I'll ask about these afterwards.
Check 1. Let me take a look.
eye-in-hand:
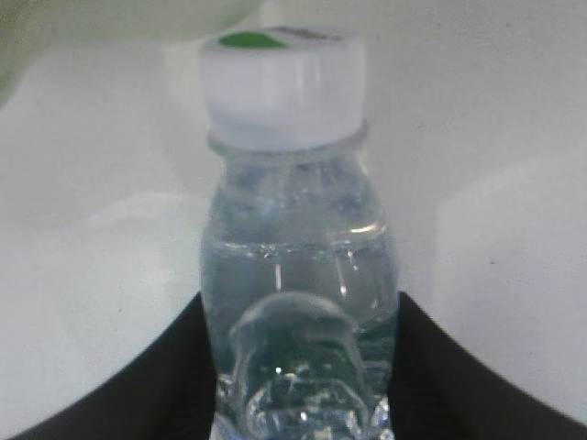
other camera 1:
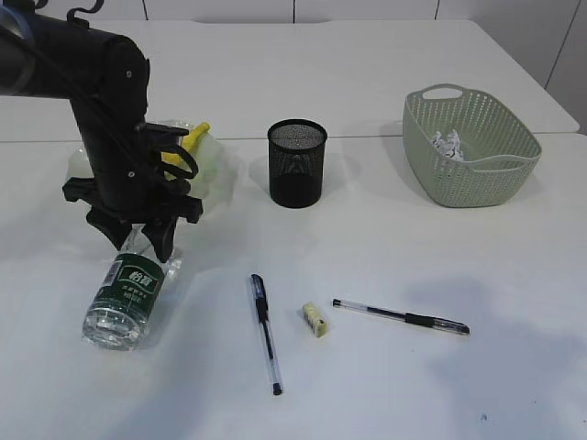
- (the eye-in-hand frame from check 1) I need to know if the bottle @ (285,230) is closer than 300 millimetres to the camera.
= yep
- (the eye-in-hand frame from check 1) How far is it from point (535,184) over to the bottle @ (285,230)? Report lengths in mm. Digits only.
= 87
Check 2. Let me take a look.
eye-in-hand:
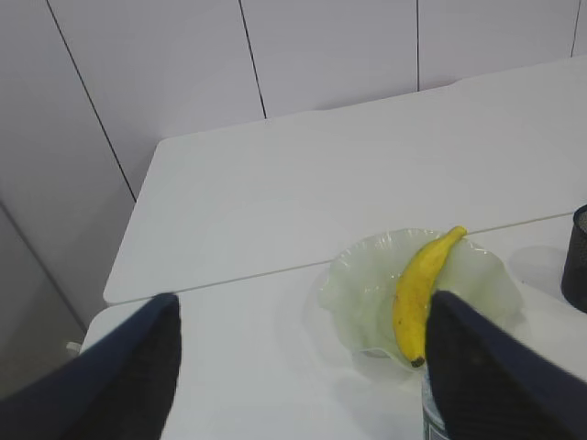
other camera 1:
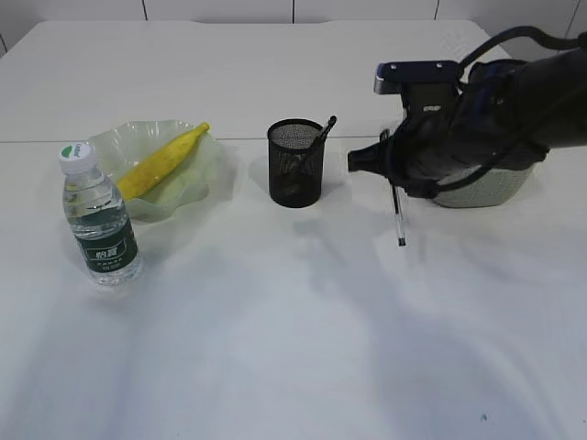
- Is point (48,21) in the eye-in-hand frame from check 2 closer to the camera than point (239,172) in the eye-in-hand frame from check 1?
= nope
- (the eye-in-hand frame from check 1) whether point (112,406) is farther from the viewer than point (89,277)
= nope
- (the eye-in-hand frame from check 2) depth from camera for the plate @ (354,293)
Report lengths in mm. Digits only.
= 577
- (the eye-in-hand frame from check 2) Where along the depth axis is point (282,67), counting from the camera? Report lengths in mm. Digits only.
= 1095
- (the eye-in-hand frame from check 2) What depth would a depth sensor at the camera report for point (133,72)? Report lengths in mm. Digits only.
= 1069
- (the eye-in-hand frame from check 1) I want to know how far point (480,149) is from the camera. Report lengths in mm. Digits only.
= 147
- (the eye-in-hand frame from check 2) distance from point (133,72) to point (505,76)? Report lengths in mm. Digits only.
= 907
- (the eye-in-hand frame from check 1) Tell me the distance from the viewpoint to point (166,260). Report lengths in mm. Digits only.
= 164
